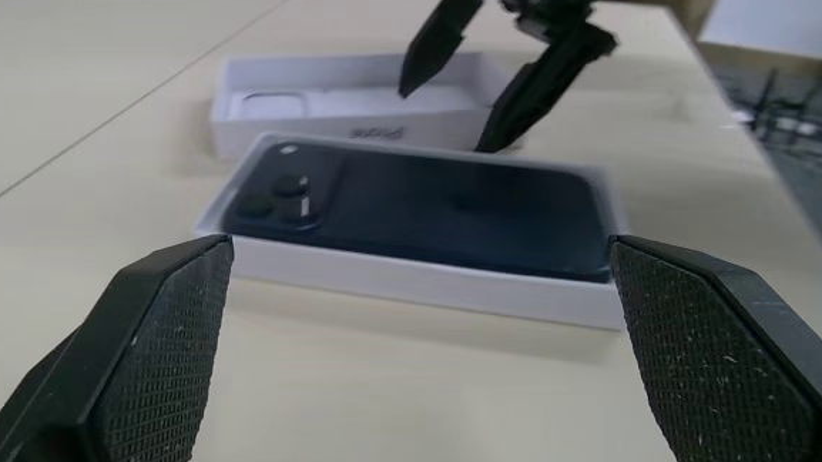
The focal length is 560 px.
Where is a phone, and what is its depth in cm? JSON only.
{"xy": [288, 187], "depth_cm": 23.9}
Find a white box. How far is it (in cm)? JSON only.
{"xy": [532, 301], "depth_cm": 20.9}
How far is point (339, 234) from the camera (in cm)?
22.1
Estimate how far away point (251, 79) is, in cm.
37.3
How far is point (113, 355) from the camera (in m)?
0.06
